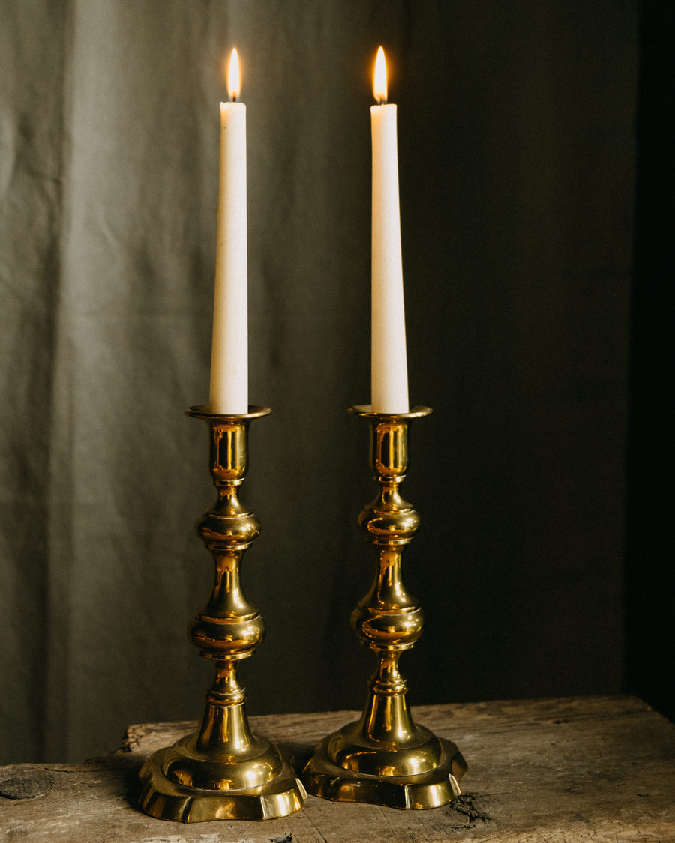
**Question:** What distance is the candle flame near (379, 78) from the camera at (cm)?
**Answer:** 91.2 centimetres

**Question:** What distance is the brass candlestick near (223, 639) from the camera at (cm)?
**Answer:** 86.8 centimetres

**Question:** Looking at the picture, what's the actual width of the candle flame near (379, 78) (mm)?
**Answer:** 8 millimetres

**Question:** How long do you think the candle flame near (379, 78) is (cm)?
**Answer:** 3.7 centimetres

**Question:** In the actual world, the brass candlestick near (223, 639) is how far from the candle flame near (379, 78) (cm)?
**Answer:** 37.0 centimetres

